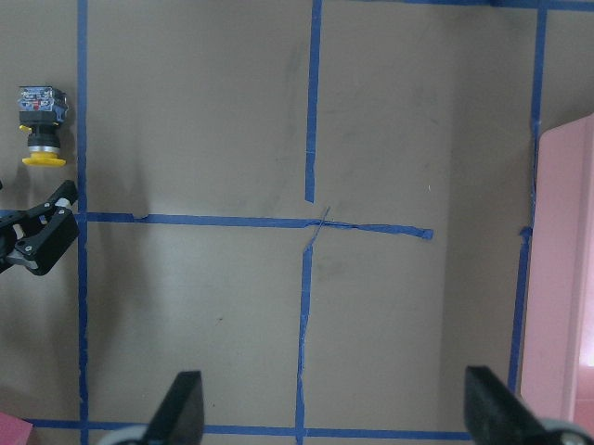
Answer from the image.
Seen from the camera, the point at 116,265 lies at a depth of 46 cm.
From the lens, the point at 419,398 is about 48 cm away.
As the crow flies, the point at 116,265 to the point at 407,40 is 39 cm.
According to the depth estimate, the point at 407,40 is 44 cm from the camera.
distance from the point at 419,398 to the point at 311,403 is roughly 12 cm
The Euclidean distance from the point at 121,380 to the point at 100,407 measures 4 cm.
